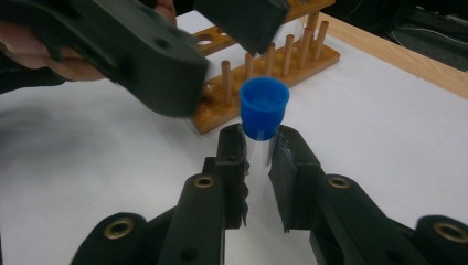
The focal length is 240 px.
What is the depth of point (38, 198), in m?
0.24
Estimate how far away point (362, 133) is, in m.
0.27
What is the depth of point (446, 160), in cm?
24.6
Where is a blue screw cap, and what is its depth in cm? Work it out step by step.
Position in the image: (264, 106)
Endpoints: (241, 108), (285, 108)
Size in the image = 285 − 241 = 44 px
Physical size ≈ 1.2 cm
Distance from the camera = focal length × physical size / size in the image = 240 × 1.2 / 44 = 6.5 cm
